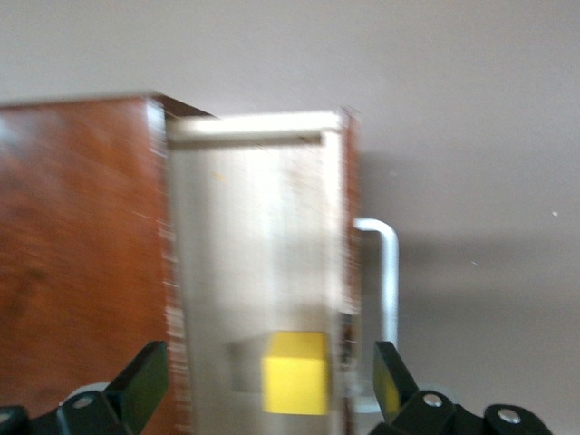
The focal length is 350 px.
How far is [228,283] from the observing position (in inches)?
12.03

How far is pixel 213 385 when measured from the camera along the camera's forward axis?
1.040 ft

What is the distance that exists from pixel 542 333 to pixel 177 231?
0.428 m

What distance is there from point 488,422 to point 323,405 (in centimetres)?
19.4

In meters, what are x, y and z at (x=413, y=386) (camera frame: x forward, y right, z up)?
(0.115, 0.040, -0.055)

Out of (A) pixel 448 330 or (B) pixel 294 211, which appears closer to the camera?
(B) pixel 294 211

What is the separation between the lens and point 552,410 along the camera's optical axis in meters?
0.424

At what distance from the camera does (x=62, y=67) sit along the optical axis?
17.03 inches

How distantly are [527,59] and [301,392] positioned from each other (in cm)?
40.4

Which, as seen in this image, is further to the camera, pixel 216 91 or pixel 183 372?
pixel 216 91

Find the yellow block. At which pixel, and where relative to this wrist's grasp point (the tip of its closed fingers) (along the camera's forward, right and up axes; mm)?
(295, 372), offset (103, 13, -53)

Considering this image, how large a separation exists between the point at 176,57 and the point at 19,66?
8.12 inches

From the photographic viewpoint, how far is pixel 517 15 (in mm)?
367

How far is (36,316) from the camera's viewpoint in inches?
9.77

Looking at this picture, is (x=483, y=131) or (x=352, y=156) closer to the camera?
(x=352, y=156)

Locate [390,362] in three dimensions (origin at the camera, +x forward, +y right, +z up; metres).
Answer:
(0.129, 0.036, -0.052)

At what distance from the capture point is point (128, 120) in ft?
0.721

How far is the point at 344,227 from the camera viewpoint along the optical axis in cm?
24.0
